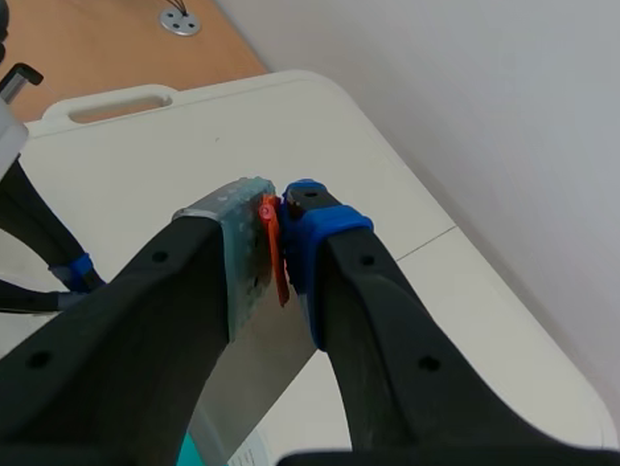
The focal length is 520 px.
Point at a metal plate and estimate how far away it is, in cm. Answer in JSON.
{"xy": [176, 23], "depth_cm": 92.4}
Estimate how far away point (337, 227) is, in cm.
10.3
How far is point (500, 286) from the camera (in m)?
0.565
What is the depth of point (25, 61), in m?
0.749
